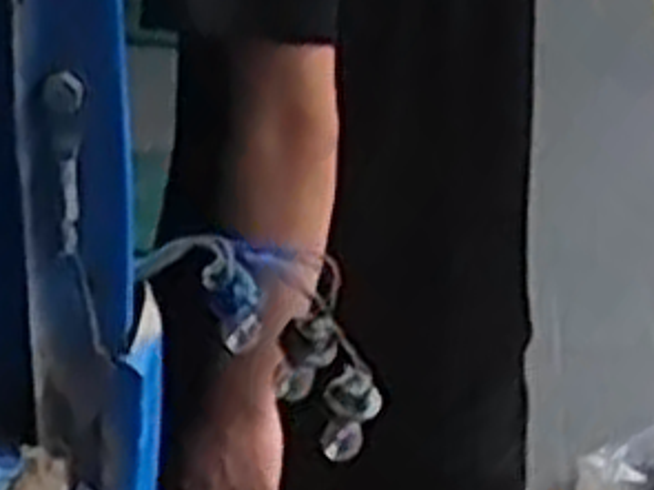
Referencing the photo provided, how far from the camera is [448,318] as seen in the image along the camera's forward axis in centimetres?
140.3

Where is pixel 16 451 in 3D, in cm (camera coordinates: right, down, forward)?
(-16.7, 11.1, 82.4)

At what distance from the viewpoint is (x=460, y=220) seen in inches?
54.12

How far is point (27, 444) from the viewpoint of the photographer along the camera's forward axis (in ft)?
2.714

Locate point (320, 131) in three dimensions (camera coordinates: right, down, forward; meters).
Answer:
(-0.005, -0.082, 1.137)

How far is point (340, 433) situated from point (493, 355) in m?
0.483

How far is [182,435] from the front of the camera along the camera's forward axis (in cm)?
121.4

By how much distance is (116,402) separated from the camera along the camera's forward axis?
32.53 inches

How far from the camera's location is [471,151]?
1.367m

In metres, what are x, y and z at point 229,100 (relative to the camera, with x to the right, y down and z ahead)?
(-0.073, -0.107, 1.161)

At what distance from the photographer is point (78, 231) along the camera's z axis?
781 mm

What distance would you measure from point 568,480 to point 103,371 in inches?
71.27

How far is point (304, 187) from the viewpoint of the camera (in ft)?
3.754

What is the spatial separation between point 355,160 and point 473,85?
120mm

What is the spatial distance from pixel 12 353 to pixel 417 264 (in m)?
0.627

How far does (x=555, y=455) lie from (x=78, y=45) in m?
1.912

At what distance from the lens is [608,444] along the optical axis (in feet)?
8.534
